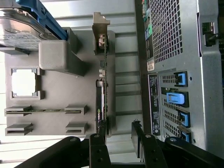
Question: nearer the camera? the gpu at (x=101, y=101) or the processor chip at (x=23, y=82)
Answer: gpu

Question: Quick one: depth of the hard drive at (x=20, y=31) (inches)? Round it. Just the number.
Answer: 6

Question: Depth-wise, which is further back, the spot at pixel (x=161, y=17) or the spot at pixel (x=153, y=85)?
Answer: spot at pixel (x=153, y=85)

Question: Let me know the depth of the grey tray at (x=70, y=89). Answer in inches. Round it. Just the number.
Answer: 11

